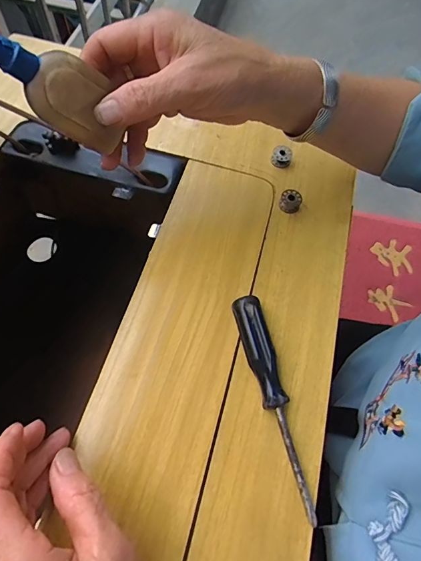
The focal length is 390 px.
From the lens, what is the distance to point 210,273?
0.34m

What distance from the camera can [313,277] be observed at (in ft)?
1.13

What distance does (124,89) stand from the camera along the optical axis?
0.783 ft

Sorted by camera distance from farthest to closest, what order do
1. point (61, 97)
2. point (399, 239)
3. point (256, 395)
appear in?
1. point (399, 239)
2. point (256, 395)
3. point (61, 97)

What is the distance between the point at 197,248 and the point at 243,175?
97 mm

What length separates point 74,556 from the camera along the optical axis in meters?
0.20

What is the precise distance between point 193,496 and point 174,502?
0.01 metres

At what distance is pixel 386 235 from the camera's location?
1216 millimetres

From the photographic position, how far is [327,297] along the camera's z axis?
13.31 inches

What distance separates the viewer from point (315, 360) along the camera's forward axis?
31.6cm

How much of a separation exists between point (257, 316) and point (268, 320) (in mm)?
26

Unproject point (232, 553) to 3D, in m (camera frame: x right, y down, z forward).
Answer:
(0.014, 0.173, 0.261)

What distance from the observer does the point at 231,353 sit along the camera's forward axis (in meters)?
0.31

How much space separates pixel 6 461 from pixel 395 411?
253mm

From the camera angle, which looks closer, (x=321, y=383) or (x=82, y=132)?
(x=82, y=132)

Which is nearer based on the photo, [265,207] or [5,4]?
[265,207]

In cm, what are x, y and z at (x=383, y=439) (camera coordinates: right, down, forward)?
(12.5, 11.5, 28.8)

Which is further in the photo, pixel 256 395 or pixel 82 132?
pixel 256 395

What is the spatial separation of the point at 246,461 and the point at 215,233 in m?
0.19

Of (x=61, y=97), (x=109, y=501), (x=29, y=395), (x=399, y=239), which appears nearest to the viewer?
(x=61, y=97)

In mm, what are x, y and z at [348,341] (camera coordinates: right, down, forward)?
(199, 86, 564)

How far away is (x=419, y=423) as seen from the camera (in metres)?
0.26
